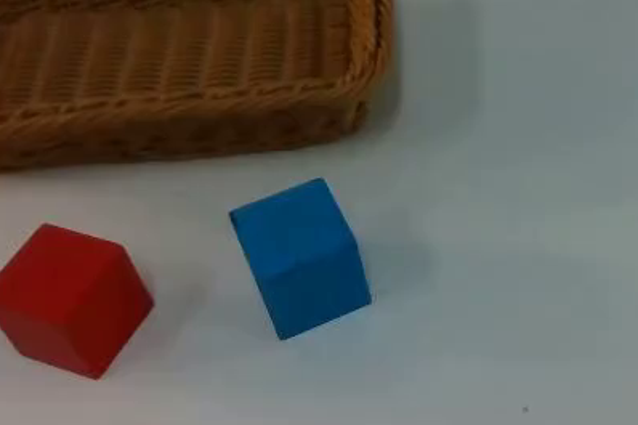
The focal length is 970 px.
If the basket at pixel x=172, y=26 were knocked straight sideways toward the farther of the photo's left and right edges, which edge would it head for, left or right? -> Right.
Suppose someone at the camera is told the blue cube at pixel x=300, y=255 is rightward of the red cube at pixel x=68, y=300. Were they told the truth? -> Yes.
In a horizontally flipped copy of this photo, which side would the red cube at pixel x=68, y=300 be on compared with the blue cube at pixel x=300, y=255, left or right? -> Right.
